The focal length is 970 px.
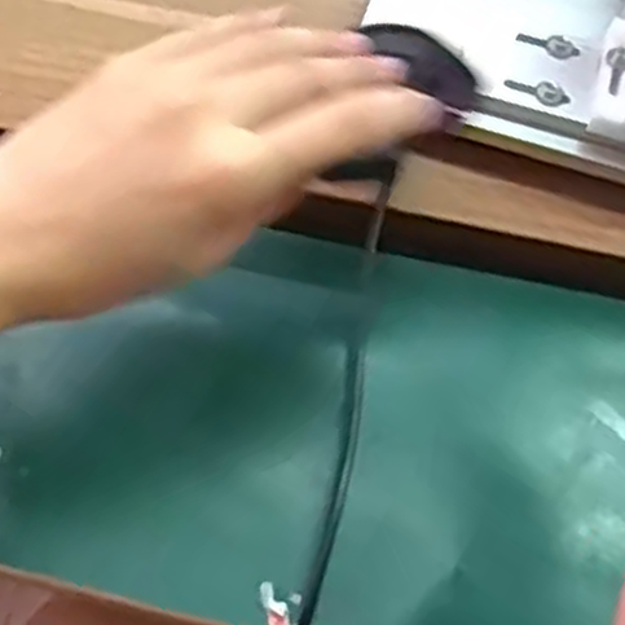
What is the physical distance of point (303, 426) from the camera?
482mm

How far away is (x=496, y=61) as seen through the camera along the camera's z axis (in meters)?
0.44

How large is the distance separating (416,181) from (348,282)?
0.189 feet

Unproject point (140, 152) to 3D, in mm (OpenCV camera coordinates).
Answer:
(-53, -49, 294)

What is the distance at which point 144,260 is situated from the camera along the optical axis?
312mm

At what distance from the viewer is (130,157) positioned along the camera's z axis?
0.966 feet

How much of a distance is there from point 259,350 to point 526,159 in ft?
0.50

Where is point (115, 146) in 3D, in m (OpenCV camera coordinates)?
(-0.062, -0.052, 0.298)

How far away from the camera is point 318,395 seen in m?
0.48

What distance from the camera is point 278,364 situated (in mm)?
475

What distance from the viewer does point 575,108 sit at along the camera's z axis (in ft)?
1.41

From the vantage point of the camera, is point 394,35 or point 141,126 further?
point 394,35

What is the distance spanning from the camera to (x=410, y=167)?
1.430 feet

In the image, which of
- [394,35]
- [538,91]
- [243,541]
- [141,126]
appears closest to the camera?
[141,126]

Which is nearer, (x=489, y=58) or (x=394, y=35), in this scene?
(x=394, y=35)

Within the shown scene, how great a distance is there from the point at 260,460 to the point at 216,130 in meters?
0.23

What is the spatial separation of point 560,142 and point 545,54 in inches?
1.70

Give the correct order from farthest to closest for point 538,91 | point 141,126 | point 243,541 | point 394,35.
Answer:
point 243,541
point 538,91
point 394,35
point 141,126

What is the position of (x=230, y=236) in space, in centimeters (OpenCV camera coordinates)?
(-2.7, -2.5, 32.0)

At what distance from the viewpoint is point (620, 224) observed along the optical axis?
455mm

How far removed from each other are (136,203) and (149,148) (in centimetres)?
1.8

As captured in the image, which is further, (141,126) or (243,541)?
(243,541)

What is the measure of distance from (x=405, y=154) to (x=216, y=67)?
0.459ft
